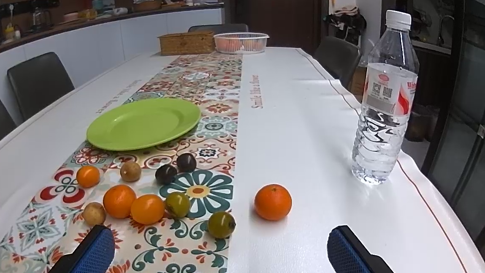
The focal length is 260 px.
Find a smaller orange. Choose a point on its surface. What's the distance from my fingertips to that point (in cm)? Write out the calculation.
Where the fingertips would meet: at (223, 220), depth ≈ 12.9 cm
Smaller orange: at (148, 209), depth ≈ 26.4 cm
Ahead = object depth - fingertip depth = 26.4 - 12.9 = 13.5 cm
Right of the fingertips ≈ -7.8 cm
Down from the fingertips ≈ 2.8 cm
Distance = √(ahead² + right² + down²) = √(13.5² + (-7.8)² + 2.8²) = 15.8 cm
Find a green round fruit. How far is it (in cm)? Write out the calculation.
Position in the image: (220, 223)
Edge pixels: (207, 225), (235, 225)
Size in the image = 235 - 207 = 28 px
Physical size ≈ 2.7 cm
Depth = focal length · physical size / size in the image = 260 · 2.7 / 28 = 25.1 cm
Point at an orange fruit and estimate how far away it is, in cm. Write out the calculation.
Position in the image: (272, 200)
Edge pixels: (254, 202), (291, 202)
Size in the image = 291 - 254 = 37 px
Physical size ≈ 3.9 cm
Depth = focal length · physical size / size in the image = 260 · 3.9 / 37 = 27.4 cm
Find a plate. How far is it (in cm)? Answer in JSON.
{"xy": [150, 122], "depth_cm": 49.5}
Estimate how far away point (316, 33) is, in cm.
228.1
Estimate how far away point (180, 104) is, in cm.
53.3
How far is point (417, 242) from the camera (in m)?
0.216
